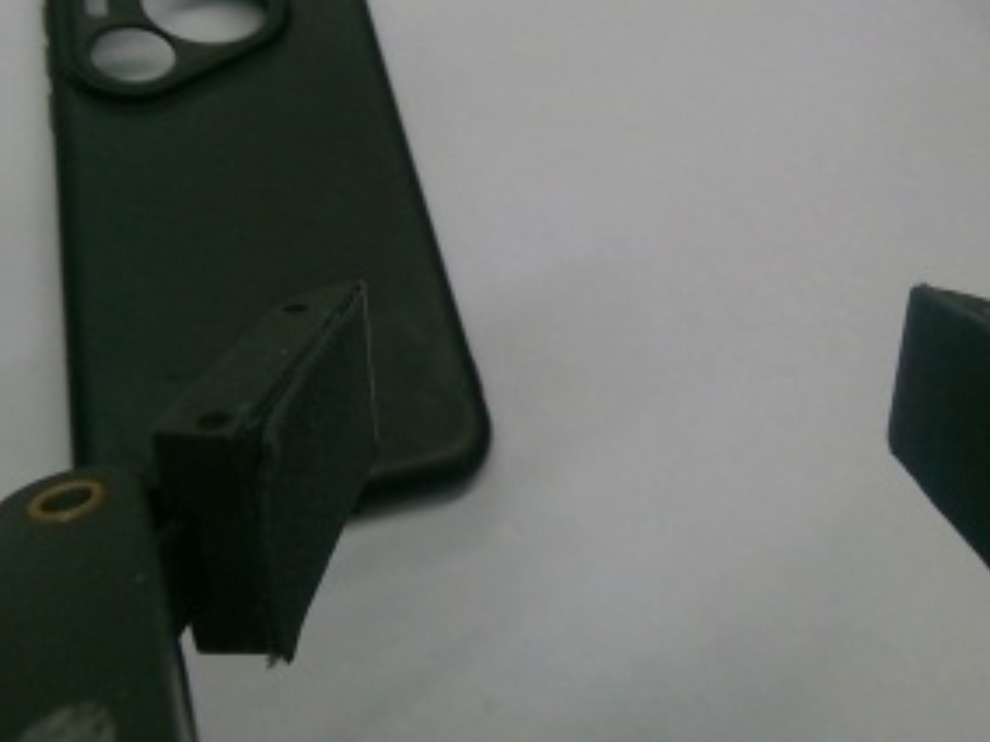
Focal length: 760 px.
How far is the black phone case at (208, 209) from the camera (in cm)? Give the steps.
Physical span ~ 7.6 cm
Opposite edges: (59, 219), (422, 195)
Apparent span = sqrt((422 - 59)**2 + (219 - 195)**2) = 364 px
Depth = focal length * physical span / apparent span = 760 * 7.6 / 364 = 15.9 cm
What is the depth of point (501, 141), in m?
0.211
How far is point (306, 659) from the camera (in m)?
0.139
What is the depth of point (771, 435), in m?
0.189
